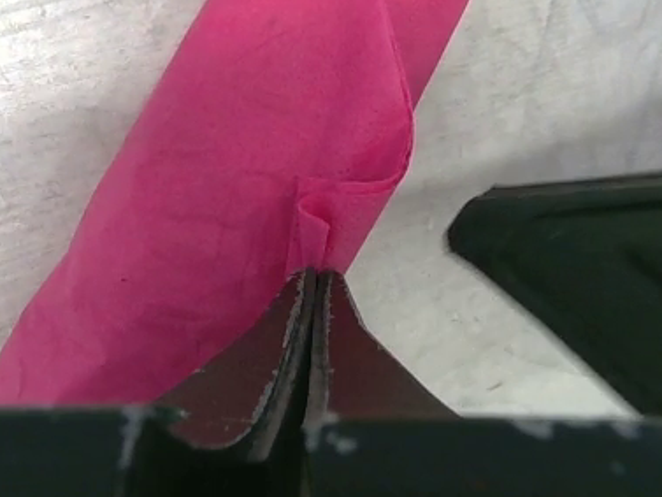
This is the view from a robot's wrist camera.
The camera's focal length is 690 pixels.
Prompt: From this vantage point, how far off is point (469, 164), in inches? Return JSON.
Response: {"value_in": 8.9}

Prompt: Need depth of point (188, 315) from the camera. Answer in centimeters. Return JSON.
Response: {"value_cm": 16.6}

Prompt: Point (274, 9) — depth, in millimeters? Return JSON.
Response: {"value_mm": 165}

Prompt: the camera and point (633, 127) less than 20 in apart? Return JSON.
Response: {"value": true}

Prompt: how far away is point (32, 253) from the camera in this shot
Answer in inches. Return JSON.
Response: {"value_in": 7.0}

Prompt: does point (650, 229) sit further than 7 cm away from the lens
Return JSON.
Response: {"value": true}

